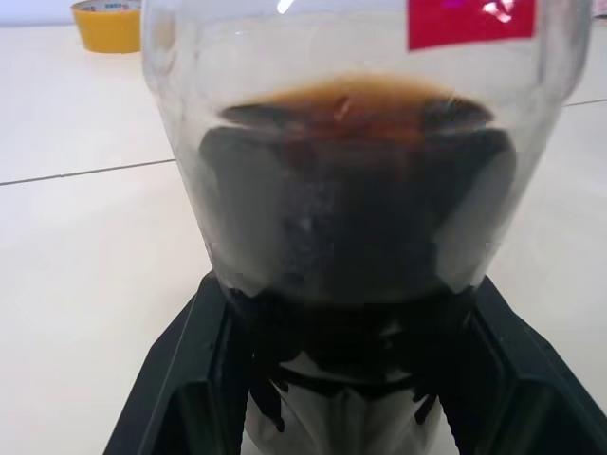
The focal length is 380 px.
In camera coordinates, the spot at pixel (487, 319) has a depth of 0.067 meters.
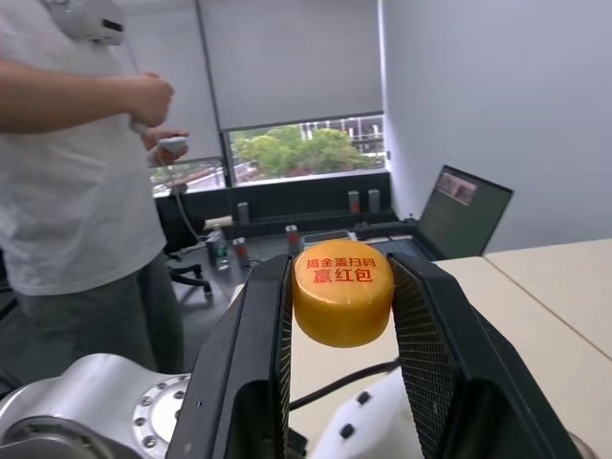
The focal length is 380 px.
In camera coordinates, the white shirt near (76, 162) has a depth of 0.607 meters.
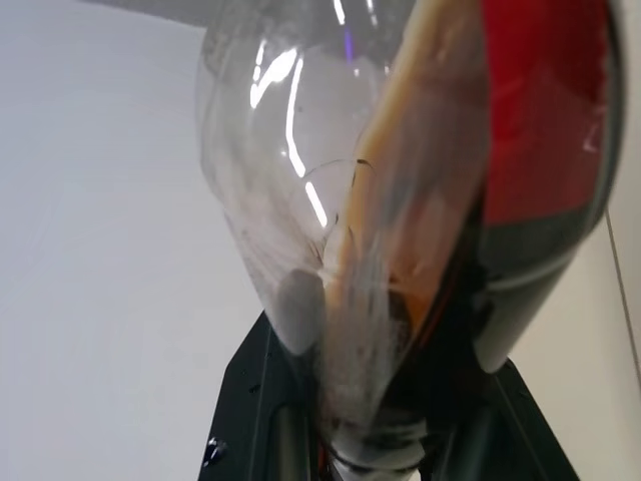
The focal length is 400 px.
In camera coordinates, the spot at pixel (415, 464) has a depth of 0.073 meters.
